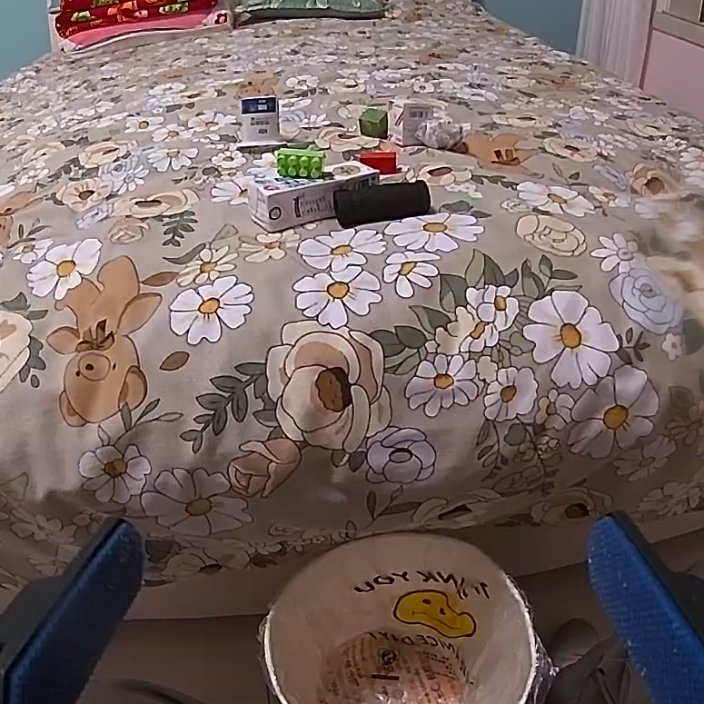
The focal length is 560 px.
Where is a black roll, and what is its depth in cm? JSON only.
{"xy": [381, 203], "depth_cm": 48.5}
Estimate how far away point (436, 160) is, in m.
0.605
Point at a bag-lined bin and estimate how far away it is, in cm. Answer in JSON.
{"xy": [405, 663], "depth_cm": 67.9}
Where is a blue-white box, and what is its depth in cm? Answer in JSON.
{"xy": [261, 115], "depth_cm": 61.4}
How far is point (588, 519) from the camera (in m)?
0.534
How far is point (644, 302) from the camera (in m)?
0.408
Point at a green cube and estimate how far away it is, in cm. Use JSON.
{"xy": [372, 120], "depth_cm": 68.2}
